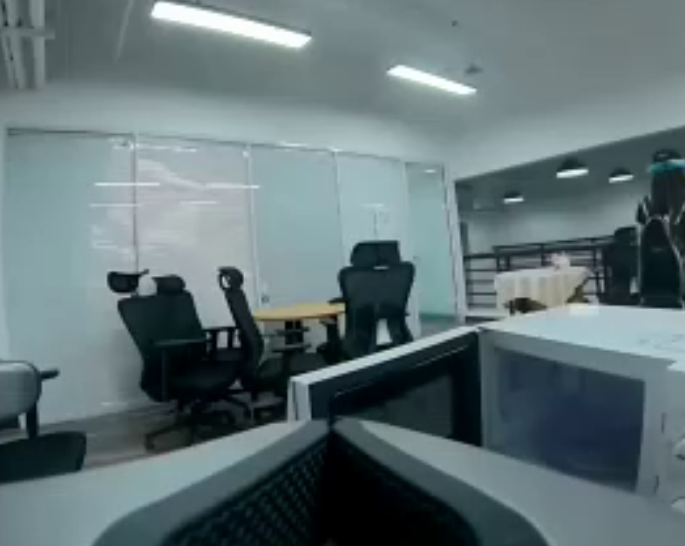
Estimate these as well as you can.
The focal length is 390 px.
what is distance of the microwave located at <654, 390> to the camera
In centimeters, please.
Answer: roughly 37.7 cm
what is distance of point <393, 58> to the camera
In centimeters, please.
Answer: roughly 432.3 cm
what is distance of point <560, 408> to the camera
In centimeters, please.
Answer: roughly 55.9 cm
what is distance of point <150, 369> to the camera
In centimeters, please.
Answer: roughly 233.1 cm
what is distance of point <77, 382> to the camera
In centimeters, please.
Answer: roughly 280.8 cm
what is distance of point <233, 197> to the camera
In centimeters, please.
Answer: roughly 364.5 cm
